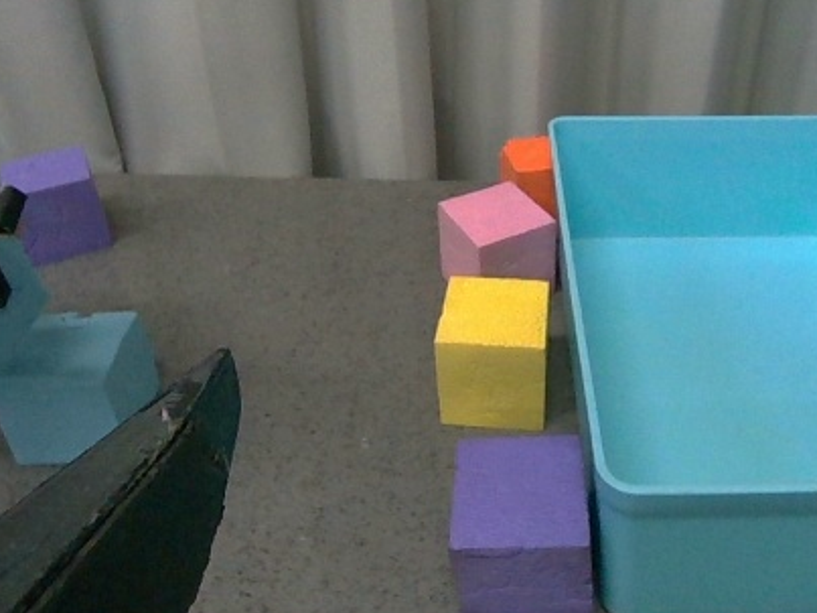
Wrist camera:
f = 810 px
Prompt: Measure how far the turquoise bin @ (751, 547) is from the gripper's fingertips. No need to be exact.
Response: 272 mm

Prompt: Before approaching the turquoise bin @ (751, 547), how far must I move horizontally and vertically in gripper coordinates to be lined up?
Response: 97 mm to the right; 216 mm down

